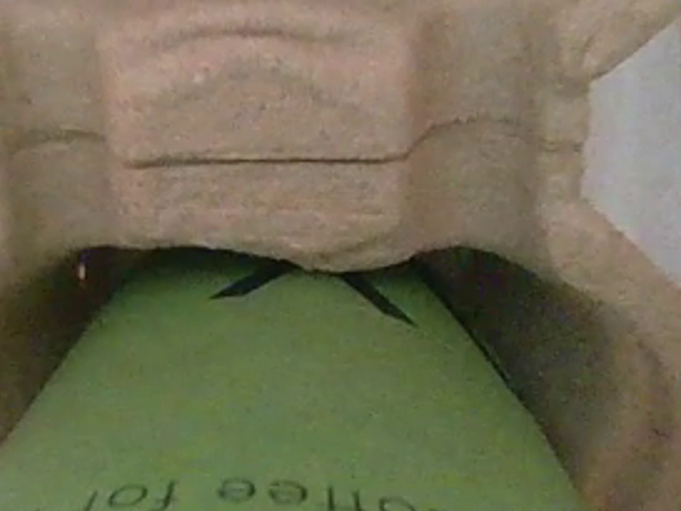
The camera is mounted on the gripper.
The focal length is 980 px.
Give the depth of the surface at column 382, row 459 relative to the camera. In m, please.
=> The depth is 0.073 metres.
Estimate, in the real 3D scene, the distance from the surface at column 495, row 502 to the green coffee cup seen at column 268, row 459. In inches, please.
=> Just about 0.7 inches.
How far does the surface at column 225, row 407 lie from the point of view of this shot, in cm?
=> Roughly 7.7 centimetres.
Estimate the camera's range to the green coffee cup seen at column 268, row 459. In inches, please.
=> That's 2.7 inches.
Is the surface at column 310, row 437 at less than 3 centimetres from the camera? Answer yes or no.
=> no
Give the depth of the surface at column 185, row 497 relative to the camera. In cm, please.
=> Maybe 6.5 centimetres.
